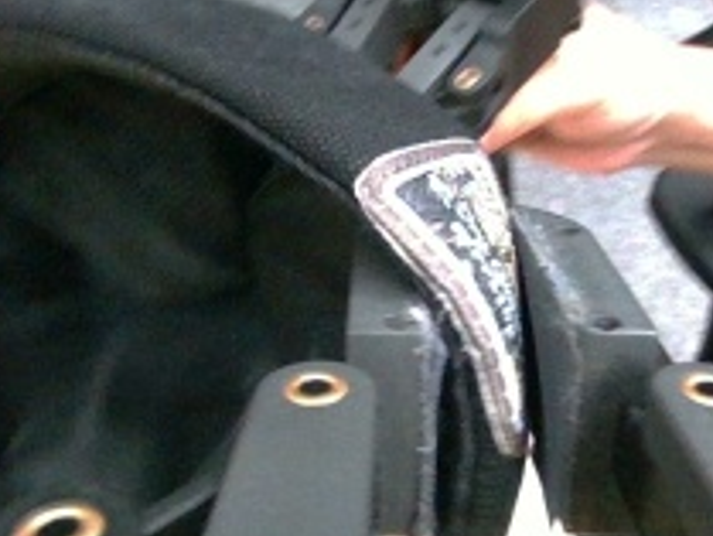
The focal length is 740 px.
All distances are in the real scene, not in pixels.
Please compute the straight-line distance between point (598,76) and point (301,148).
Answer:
Estimated: 20.3 centimeters.
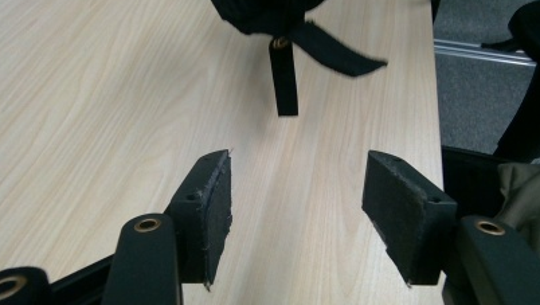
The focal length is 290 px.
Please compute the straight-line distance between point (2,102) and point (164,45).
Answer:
Estimated: 17.4 centimeters.
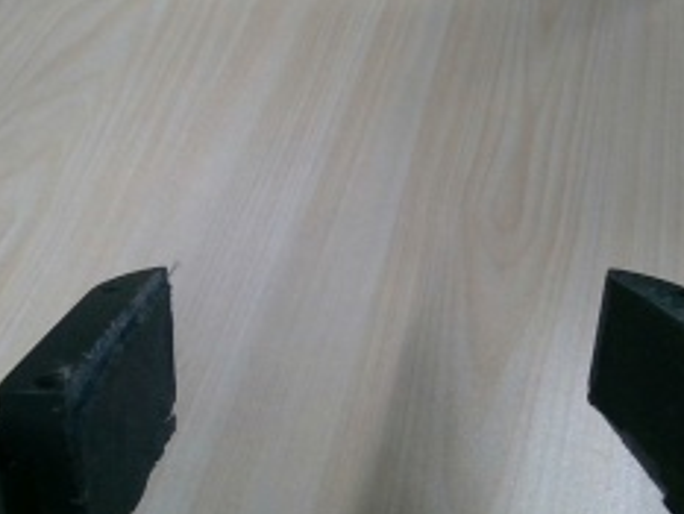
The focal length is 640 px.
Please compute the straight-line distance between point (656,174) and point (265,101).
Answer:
Estimated: 14.1 centimeters.
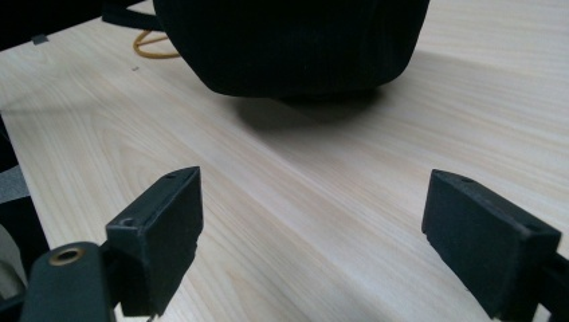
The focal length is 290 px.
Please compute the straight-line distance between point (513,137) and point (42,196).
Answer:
Estimated: 32.5 centimeters.
